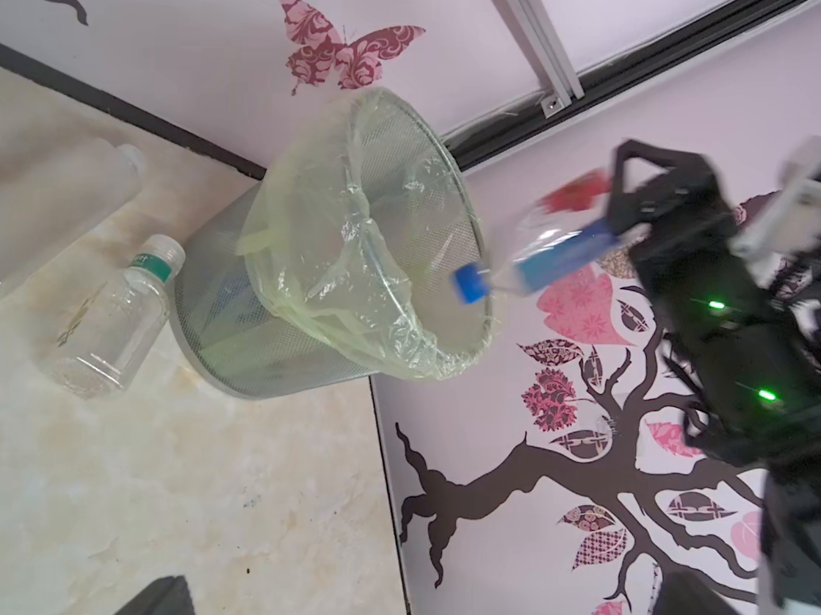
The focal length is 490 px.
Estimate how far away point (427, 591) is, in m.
0.81
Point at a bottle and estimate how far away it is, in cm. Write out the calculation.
Location: (97, 356)
Opposite edges: (72, 391), (173, 239)
Size in the image = √((173 − 72)² + (391 − 239)²) = 182 px
Physical size ≈ 16.4 cm
Distance from the camera = focal length × physical size ÷ size in the image = 490 × 16.4 ÷ 182 = 44.2 cm
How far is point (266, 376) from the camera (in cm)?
52.7
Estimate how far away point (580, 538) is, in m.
0.69
